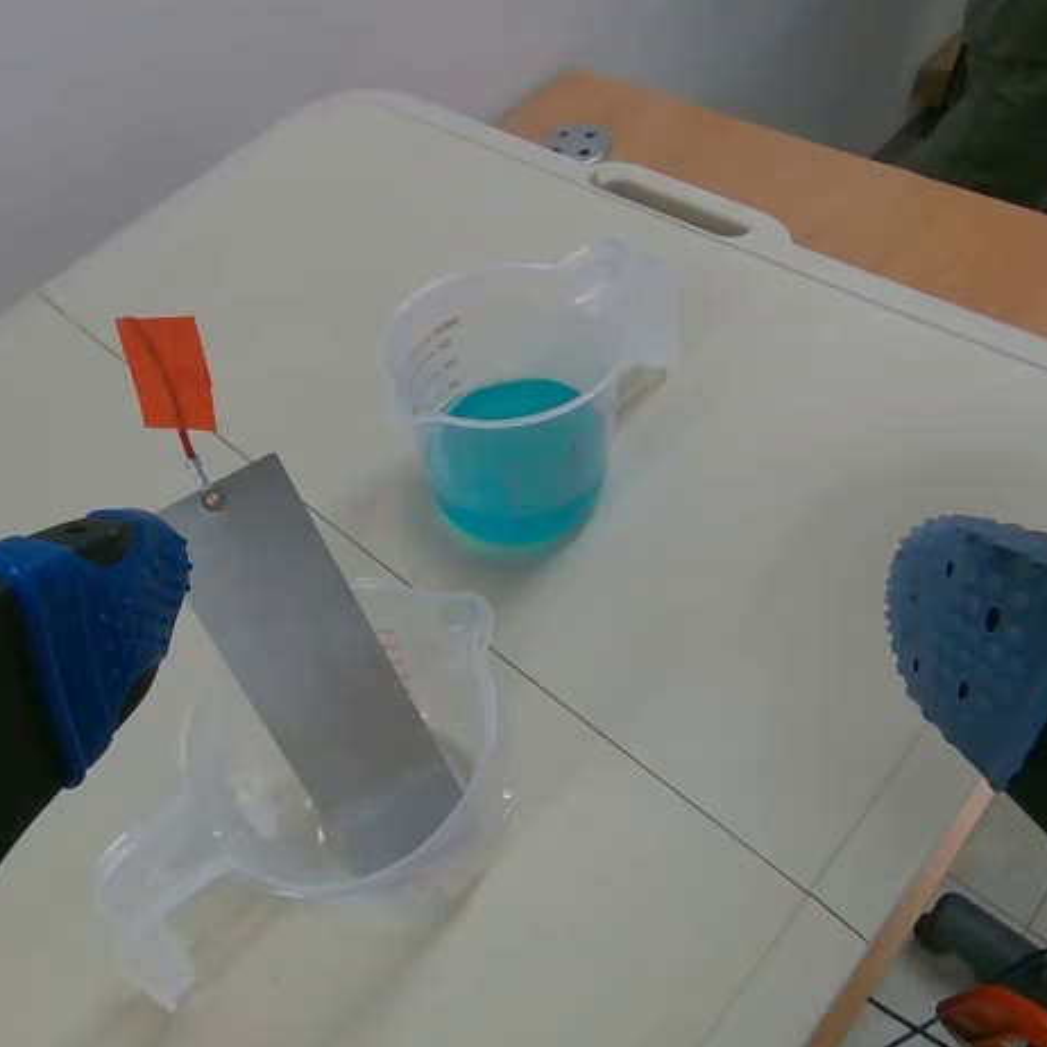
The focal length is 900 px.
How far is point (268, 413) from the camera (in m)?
0.457
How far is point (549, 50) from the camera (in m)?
0.992
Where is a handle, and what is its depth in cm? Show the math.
Location: (164, 370)
Opposite edges: (141, 408), (211, 389)
Span in the image = sqrt((211 - 141)^2 + (408 - 389)^2) = 73 px
Physical span: about 2.0 cm
Distance from the camera = focal length * physical span / span in the image = 900 * 2.0 / 73 = 24.7 cm
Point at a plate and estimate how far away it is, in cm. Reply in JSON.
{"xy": [316, 667], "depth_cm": 28.3}
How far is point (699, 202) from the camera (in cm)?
50.7
